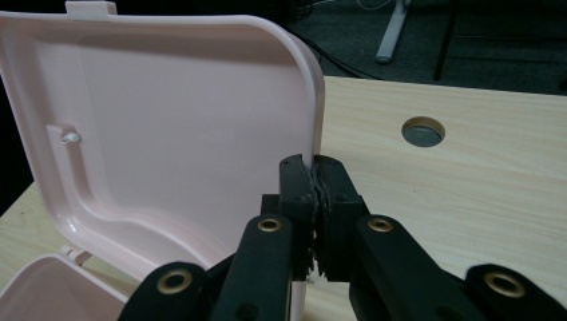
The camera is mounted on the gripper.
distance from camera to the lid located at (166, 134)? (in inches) The distance from the camera to the lid located at (166, 134) is 7.6 in.
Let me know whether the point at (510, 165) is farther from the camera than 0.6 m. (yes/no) No
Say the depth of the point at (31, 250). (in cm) Measured from the camera, the point at (31, 250) is 38.5 cm away.
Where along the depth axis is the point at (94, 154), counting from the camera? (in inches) From the lens, the point at (94, 154) is about 9.0 in away.
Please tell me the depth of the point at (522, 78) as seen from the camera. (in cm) Seen from the camera, the point at (522, 78) lies at a depth of 110.2 cm.
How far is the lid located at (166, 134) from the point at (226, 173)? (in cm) The direct distance between the lid located at (166, 134) and the point at (226, 173) works out to 5.1 cm.
